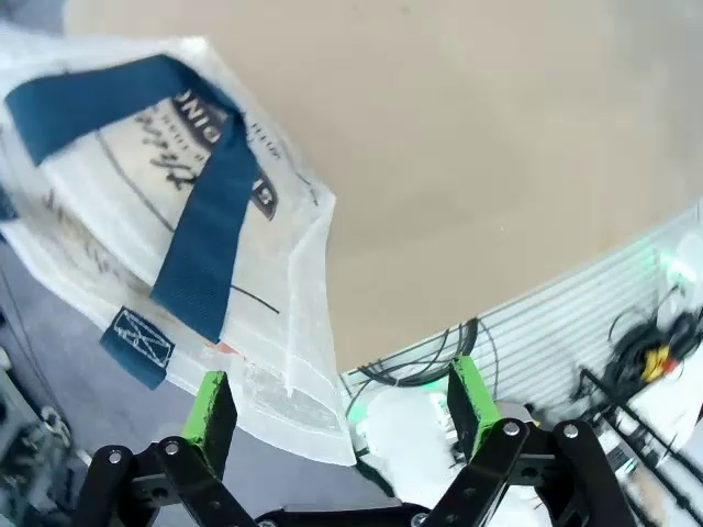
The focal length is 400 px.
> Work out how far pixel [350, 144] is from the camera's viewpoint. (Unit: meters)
Approx. 0.433 meters.
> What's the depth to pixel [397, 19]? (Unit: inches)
Approx. 15.1 inches.
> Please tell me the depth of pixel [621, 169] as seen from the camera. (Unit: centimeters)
Approx. 48.9 centimeters.
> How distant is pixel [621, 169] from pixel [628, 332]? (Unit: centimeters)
Approx. 54.3 centimeters.
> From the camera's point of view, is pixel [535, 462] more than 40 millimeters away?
Yes.
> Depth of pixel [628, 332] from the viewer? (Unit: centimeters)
Approx. 82.4 centimeters.
